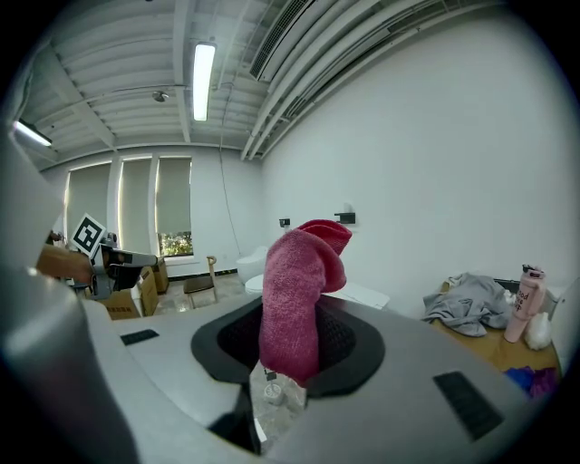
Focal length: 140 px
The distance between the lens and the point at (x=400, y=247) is 80 centimetres.
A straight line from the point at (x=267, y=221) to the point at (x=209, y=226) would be 119 centimetres long.
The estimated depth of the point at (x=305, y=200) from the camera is 167 centimetres.
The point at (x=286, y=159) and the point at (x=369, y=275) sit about 189 centimetres from each other.
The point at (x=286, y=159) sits 198 centimetres from the camera.
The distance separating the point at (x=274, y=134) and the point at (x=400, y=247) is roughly 265 centimetres.
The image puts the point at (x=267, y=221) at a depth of 279 centimetres.
